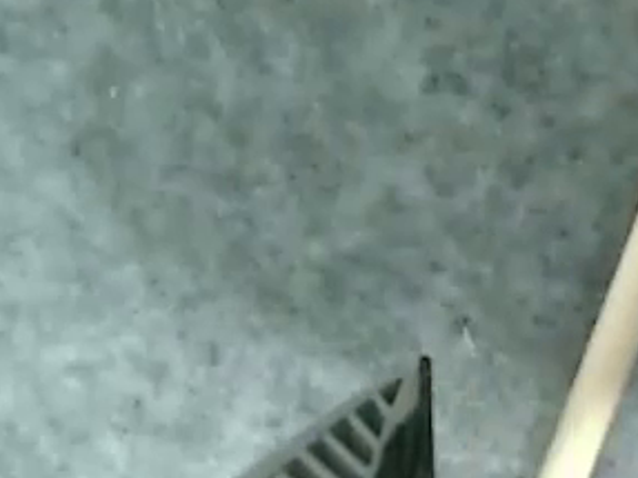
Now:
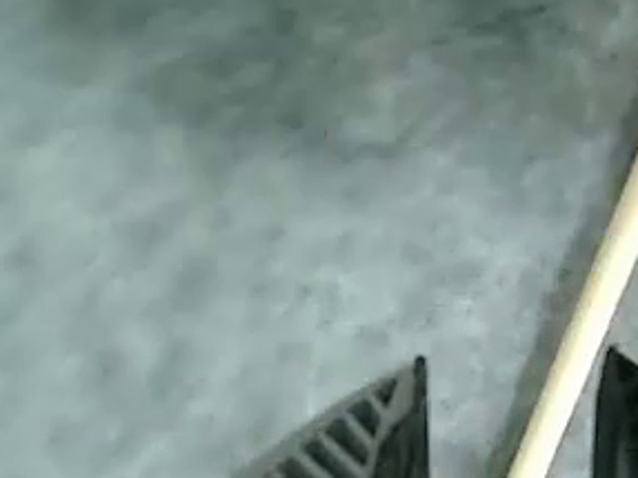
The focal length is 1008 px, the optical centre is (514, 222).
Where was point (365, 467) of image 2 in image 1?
on the gripper
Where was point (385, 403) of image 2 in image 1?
on the gripper
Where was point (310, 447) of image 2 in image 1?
on the gripper
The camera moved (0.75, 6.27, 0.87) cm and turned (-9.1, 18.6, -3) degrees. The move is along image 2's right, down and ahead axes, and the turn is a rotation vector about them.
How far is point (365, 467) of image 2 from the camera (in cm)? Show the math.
Match in image 1: it moves with the camera, so can't triangulate
Depth by eye ≈ 10.2 cm
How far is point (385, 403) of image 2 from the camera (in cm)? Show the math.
Match in image 1: it moves with the camera, so can't triangulate
Depth by eye ≈ 11.7 cm
